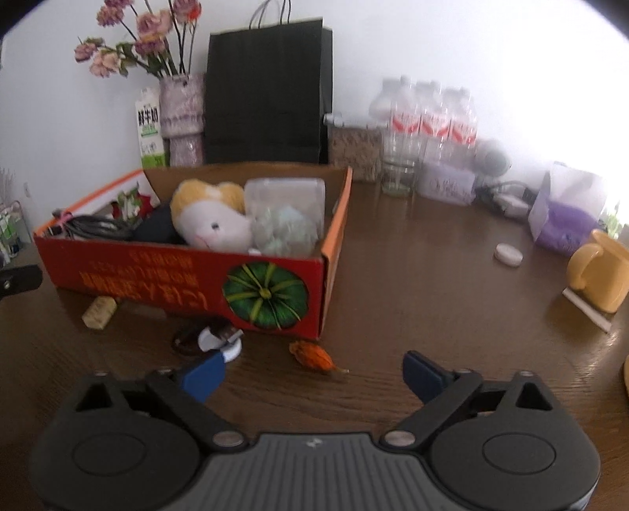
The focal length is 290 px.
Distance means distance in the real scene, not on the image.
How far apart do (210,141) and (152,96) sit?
23.0 cm

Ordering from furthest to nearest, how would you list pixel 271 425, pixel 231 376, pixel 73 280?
pixel 73 280, pixel 231 376, pixel 271 425

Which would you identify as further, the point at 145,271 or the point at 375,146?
the point at 375,146

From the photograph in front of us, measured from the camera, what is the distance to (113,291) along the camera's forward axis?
0.732 feet

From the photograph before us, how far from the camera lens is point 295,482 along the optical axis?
4.3 centimetres

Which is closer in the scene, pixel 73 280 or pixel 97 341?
pixel 97 341

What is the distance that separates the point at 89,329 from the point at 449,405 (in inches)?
11.01

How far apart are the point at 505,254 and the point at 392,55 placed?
47.2cm

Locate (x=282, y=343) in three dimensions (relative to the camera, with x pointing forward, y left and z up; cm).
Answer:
(21.2, 2.5, -4.4)

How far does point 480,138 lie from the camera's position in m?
0.493

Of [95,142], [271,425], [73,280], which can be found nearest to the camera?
[271,425]

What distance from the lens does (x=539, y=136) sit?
1.508ft

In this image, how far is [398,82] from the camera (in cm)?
49.2

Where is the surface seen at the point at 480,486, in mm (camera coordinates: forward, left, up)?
(37, -30, -37)

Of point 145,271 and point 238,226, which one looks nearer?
point 145,271

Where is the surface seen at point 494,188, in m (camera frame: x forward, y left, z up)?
(0.520, -0.385, 0.205)

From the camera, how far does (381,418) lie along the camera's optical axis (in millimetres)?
164

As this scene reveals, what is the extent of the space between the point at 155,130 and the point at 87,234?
50.8 cm

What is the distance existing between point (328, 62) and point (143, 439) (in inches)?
24.67

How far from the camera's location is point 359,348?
0.691 ft

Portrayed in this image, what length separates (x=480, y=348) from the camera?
20.9cm

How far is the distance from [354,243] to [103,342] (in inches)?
11.12

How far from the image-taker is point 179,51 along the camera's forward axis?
1.461ft
